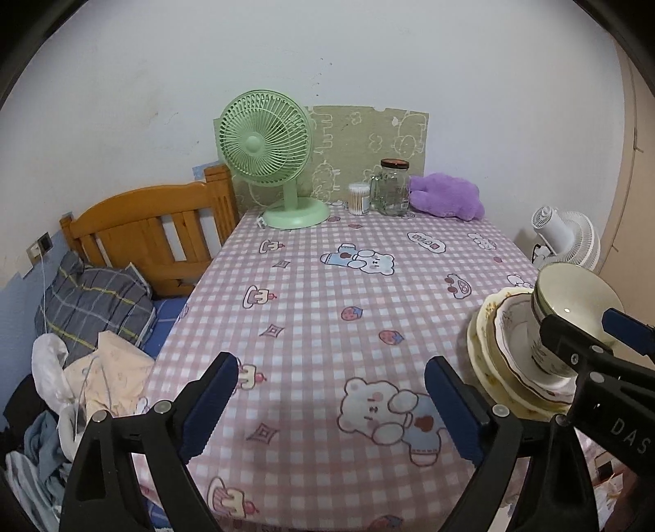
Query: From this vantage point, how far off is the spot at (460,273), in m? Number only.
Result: 0.425
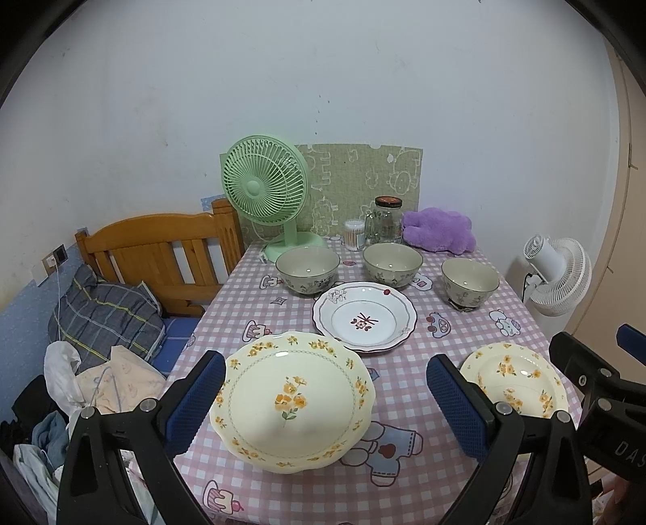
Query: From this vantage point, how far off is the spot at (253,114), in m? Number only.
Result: 0.564
